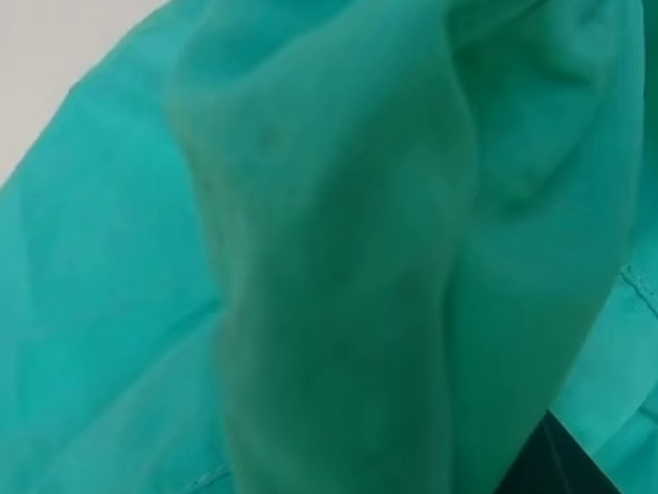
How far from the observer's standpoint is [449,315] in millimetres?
63

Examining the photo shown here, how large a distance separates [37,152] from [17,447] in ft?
0.241

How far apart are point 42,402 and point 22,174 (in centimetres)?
6.0

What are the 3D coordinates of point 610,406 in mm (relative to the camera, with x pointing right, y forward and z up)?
(37, 91, -21)

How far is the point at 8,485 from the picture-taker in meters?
0.143

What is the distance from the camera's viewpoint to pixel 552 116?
0.073 meters

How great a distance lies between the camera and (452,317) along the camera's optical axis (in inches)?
2.51

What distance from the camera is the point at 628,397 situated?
9.2 cm

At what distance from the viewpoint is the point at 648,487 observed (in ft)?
0.336

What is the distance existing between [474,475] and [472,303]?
0.016m

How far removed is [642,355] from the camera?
0.299ft

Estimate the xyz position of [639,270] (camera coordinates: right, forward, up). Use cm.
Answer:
(3.9, 8.9, -0.3)

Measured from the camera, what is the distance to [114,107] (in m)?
0.172

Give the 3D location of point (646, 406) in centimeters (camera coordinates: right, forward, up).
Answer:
(4.8, 10.4, -2.4)

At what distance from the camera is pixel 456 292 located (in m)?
0.064
